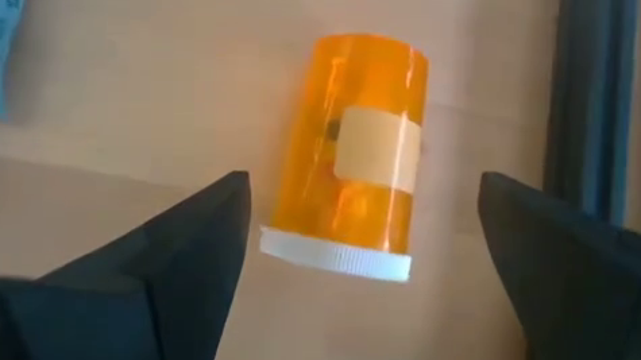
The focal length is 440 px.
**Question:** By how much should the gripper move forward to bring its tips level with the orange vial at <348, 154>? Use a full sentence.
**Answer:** Depth-wise, along the approach, the orange vial at <348, 154> lies in front of the fingers by 25 mm.

